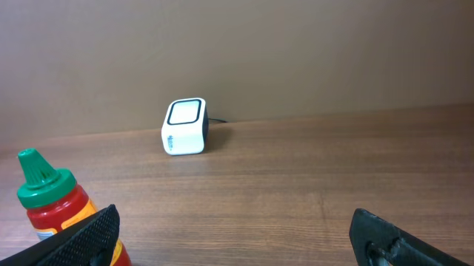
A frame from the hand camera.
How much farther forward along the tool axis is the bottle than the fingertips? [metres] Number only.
0.078

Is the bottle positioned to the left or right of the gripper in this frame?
left

